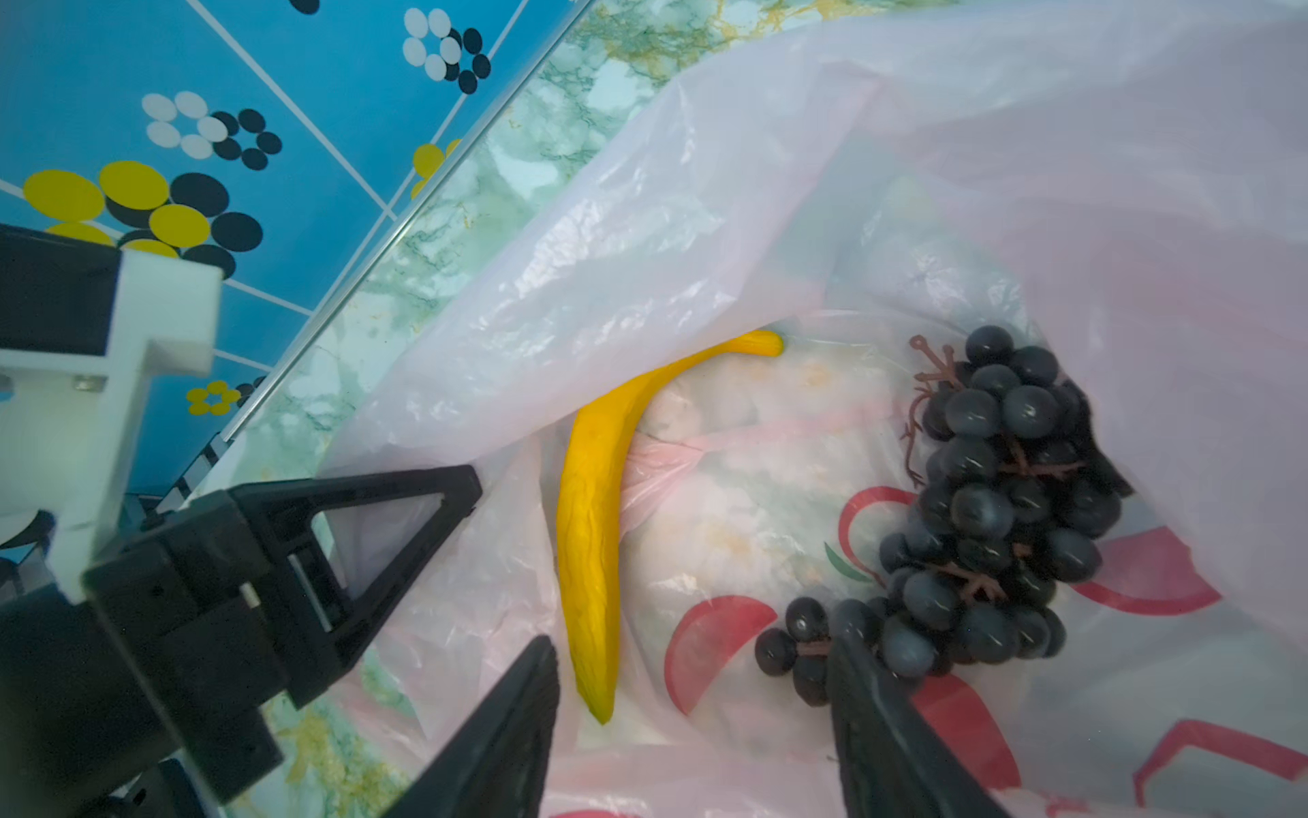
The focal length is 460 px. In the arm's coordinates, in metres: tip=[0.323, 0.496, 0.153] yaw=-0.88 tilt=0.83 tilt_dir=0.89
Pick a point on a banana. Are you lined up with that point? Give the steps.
Banana: pixel (595, 539)
Spot straight below the gripper: (740, 613)
Error right in the image: about -0.063 m
Error up in the image: about 0.030 m
Image right, in the arm's axes = (cos(yaw), sin(yaw)) = (cos(-0.88), sin(-0.88)) = (0.637, -0.771)
Image up, in the arm's axes = (-sin(yaw), cos(yaw)) = (0.771, 0.637)
Move = error right * image right + error up * image up = -0.063 * (0.637, -0.771) + 0.030 * (0.771, 0.637) = (-0.017, 0.068) m
Target = tip + move = (0.323, 0.496) + (-0.017, 0.068) = (0.306, 0.564) m
Length of the move = sqrt((-0.017)^2 + 0.068^2) = 0.070 m
Lined up (within 0.02 m)? 0.070 >= 0.02, so no
